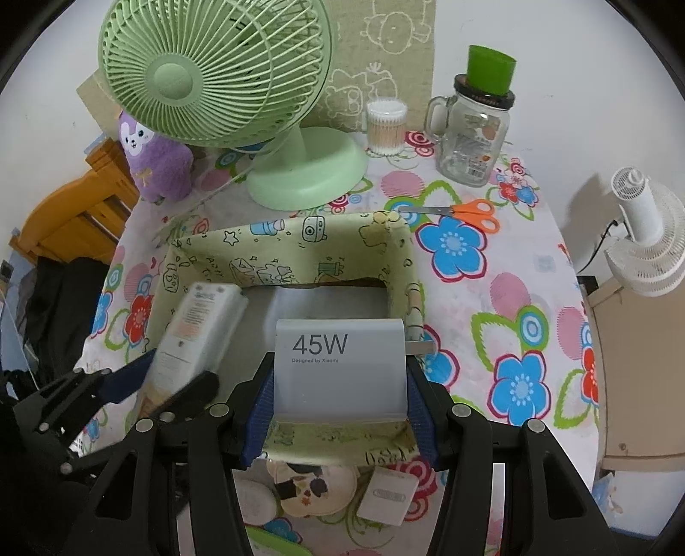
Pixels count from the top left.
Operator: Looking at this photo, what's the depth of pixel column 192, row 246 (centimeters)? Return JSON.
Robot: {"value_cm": 19.5}
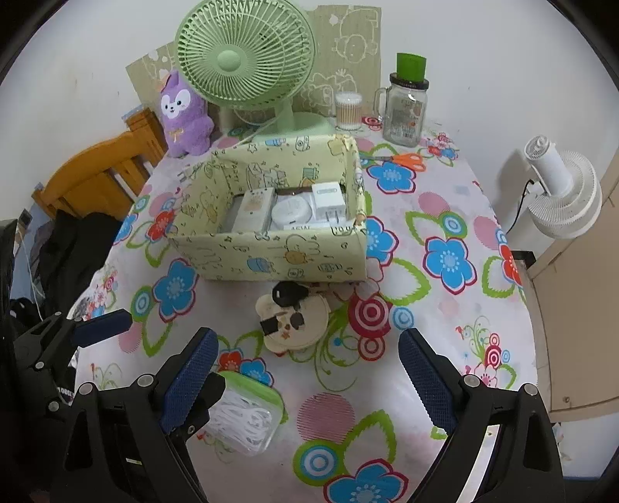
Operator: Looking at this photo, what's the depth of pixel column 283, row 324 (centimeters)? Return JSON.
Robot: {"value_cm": 24.9}
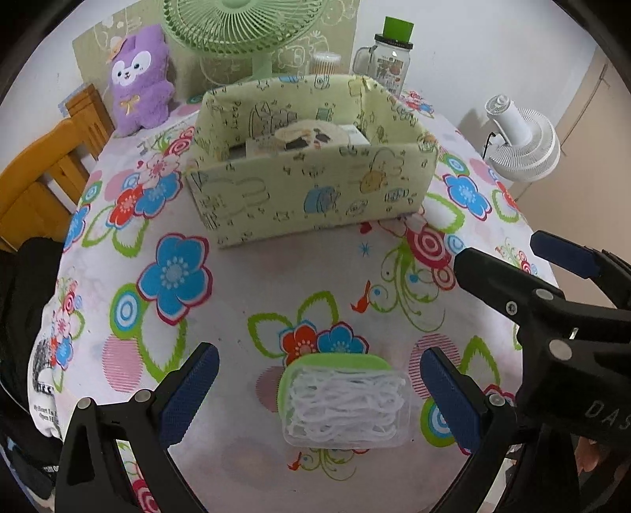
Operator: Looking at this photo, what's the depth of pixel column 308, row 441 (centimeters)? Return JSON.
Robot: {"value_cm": 14.4}
